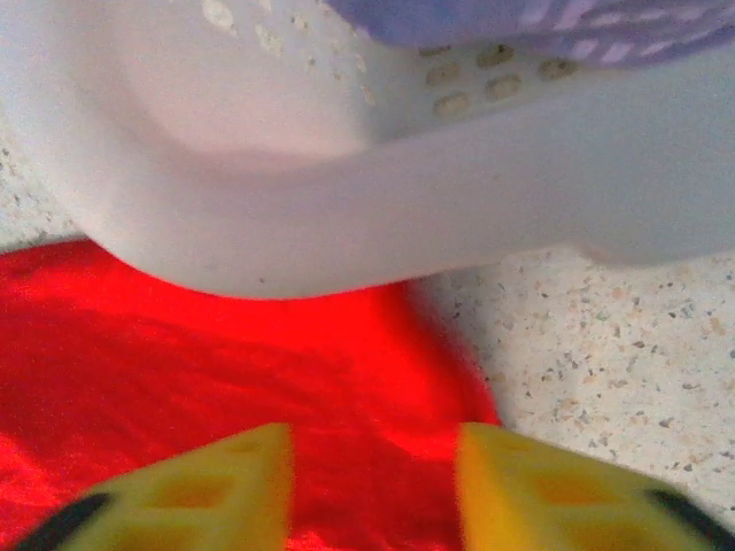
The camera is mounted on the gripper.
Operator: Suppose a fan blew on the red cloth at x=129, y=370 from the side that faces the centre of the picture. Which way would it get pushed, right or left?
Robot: Left.
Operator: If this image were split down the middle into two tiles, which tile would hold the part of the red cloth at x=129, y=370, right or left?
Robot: Left.
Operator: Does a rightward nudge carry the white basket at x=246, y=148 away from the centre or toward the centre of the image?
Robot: Toward the centre.
